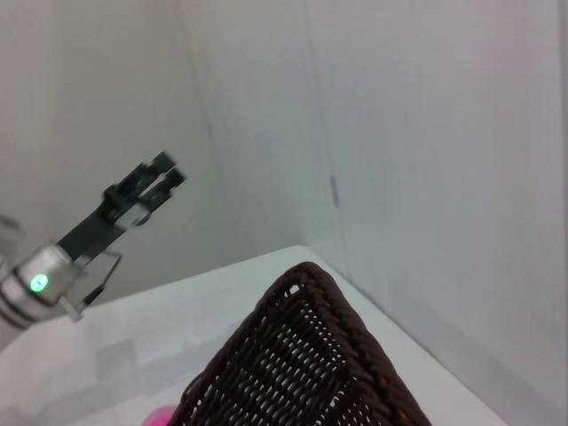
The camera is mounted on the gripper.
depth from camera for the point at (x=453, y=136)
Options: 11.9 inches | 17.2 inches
17.2 inches

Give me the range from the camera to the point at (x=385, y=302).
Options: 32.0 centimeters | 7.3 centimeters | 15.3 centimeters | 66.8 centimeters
66.8 centimeters

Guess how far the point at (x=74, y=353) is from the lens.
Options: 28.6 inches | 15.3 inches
28.6 inches

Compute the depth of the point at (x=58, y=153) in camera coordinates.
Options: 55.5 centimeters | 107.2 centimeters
107.2 centimeters

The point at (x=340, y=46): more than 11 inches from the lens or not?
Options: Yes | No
Yes

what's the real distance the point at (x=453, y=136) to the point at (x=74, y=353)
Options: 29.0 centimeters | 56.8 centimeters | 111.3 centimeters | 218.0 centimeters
56.8 centimeters

